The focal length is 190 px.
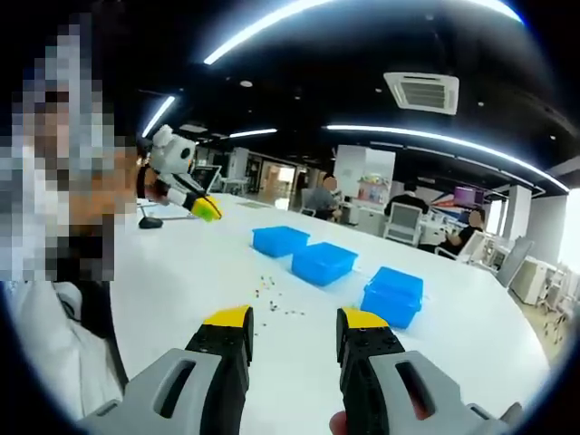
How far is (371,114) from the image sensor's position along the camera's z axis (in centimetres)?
276.5

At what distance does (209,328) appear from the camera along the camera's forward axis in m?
0.077

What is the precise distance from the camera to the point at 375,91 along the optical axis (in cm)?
206.4

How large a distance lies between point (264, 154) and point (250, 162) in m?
0.393

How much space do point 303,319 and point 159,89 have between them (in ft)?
14.328

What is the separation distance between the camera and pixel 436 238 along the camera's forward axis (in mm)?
2086

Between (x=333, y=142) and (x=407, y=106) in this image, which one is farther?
(x=333, y=142)

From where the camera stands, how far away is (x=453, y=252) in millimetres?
1471

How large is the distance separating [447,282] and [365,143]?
4.254 m

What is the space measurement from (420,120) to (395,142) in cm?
135.7

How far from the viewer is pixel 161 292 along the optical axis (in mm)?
261

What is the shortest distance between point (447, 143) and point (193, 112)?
5629 millimetres

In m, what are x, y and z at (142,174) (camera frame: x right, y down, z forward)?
(-0.285, -0.091, 0.277)

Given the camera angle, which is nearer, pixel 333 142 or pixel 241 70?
pixel 241 70

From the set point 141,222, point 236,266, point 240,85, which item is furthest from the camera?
point 240,85

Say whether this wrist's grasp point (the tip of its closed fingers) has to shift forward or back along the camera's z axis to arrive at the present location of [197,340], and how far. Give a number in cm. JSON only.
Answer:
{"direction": "back", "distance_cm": 6.1}

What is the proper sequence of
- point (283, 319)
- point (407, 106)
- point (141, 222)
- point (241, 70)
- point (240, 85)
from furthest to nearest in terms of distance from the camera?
point (240, 85) → point (241, 70) → point (407, 106) → point (141, 222) → point (283, 319)

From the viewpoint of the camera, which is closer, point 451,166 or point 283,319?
point 283,319

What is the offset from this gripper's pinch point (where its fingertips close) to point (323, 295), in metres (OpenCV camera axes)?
(0.050, 0.092, 0.233)

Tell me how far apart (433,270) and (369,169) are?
367.9cm

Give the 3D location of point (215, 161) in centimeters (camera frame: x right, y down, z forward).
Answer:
(-204.2, -160.0, 465.0)

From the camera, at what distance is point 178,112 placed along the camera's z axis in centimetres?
350.9

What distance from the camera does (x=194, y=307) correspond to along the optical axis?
0.253 meters

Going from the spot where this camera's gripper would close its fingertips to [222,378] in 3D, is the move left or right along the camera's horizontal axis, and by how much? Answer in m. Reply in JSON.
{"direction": "left", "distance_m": 0.036}

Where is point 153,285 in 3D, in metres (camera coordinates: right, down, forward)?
(-0.251, 0.116, 0.269)

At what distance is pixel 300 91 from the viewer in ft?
8.502

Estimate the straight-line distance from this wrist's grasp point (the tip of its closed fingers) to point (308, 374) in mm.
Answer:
130
